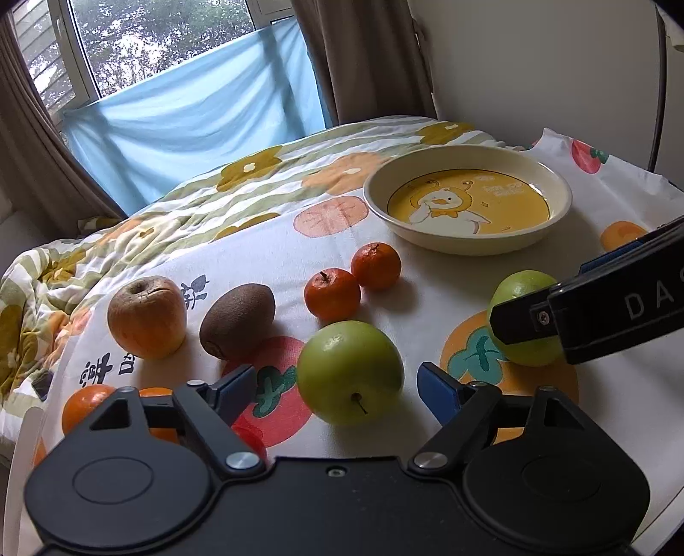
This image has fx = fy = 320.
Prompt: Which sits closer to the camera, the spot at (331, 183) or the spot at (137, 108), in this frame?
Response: spot at (331, 183)

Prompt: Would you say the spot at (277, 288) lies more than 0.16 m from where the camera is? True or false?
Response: True

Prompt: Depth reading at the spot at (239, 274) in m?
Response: 0.306

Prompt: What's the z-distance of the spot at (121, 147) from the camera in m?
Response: 1.228

